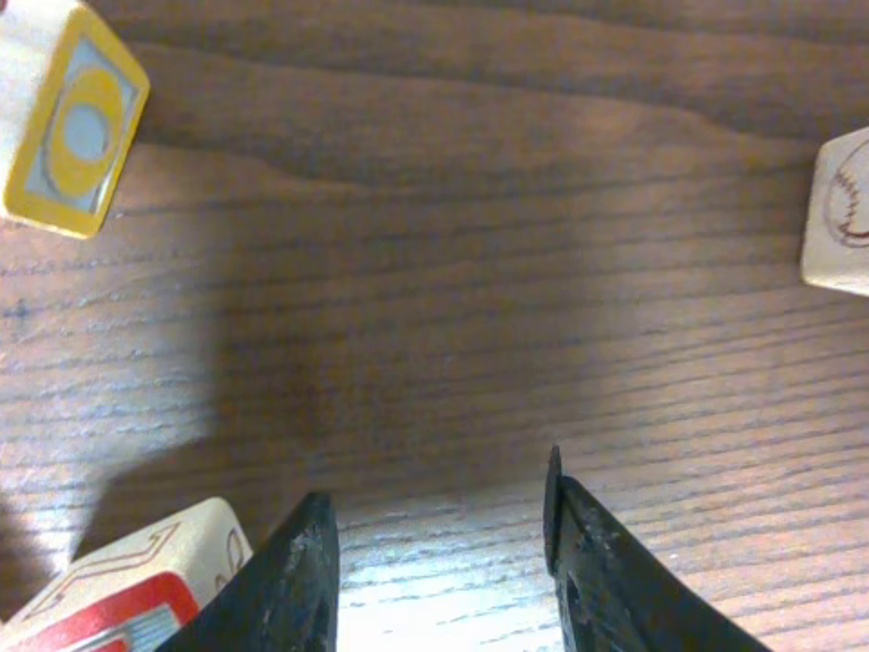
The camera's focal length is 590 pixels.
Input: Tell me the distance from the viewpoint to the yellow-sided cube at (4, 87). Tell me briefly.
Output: It's roughly 72 mm from the lens.
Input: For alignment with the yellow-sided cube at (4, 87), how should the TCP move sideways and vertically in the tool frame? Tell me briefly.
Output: Move 53 mm to the left and 68 mm up.
